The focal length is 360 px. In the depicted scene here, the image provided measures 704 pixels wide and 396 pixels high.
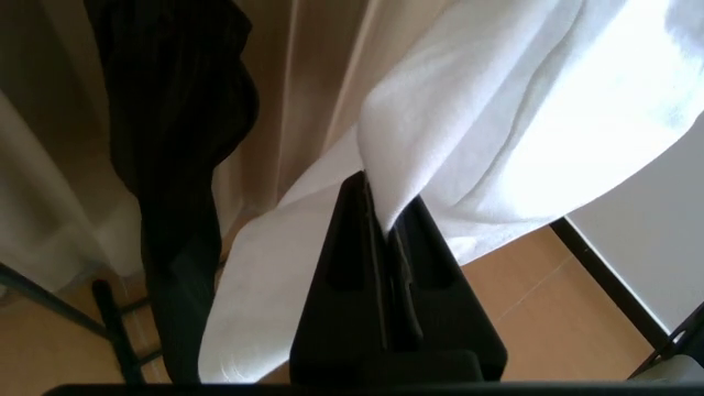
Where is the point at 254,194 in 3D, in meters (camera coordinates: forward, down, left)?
(1.216, -0.014, 0.325)

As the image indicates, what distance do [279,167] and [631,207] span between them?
1.31 metres

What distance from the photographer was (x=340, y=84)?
0.94m

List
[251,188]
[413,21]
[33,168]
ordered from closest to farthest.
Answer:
1. [33,168]
2. [413,21]
3. [251,188]

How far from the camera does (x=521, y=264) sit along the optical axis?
1491 millimetres

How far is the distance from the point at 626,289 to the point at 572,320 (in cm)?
29.3

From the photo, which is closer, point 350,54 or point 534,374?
point 350,54

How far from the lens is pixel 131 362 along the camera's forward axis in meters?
1.03

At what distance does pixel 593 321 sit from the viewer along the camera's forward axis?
141.5 centimetres

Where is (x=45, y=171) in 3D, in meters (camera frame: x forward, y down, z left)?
(0.670, -0.051, 0.578)

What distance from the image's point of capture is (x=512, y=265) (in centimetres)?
148.0

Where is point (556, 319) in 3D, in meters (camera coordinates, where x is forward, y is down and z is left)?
(1.392, 0.476, -0.804)

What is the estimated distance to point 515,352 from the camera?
1.29 metres

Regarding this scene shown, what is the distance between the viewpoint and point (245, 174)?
1.12m

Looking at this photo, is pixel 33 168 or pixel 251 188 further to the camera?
pixel 251 188

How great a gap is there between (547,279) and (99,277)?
1.64m

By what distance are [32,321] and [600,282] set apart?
2072 millimetres

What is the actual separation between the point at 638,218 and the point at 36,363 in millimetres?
2034

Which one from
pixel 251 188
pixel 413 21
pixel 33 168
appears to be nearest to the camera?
pixel 33 168

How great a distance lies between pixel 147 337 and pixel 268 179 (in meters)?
0.60

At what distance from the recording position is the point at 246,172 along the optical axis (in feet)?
3.62

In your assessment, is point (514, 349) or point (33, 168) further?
point (514, 349)

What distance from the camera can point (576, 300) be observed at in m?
1.45
